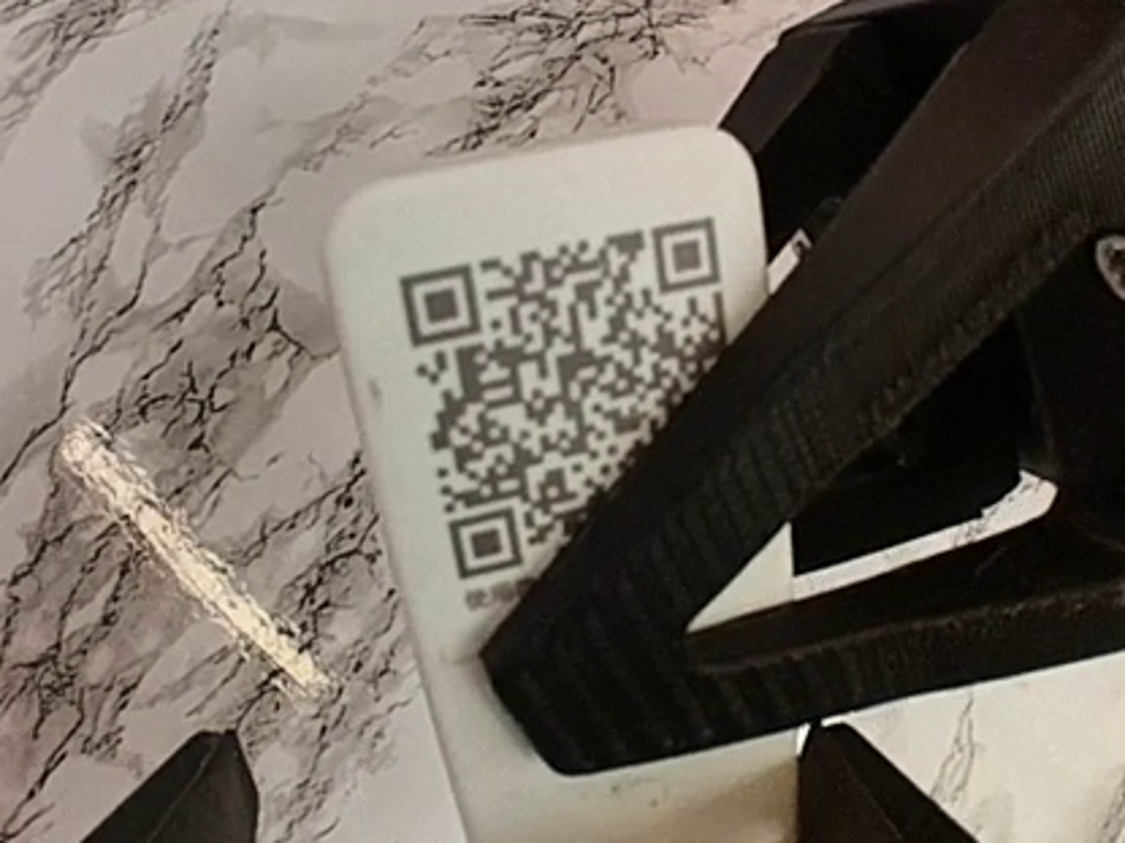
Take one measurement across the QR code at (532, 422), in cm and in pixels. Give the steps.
Real size ≈ 2.0 cm
Opposite edges: (429, 442), (682, 395)
Size in the image = sqrt((682 - 429)^2 + (442 - 395)^2) = 257 px
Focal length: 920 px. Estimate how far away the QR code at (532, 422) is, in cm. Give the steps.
Depth = focal length * real size / size in the image = 920 * 2.0 / 257 = 7.2 cm
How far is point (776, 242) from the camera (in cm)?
9.9
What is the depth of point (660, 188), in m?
0.069
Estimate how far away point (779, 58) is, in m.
0.108
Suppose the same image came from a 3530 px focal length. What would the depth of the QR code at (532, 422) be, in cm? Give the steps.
Depth = focal length * real size / size in the image = 3530 * 2.0 / 257 = 27.5 cm
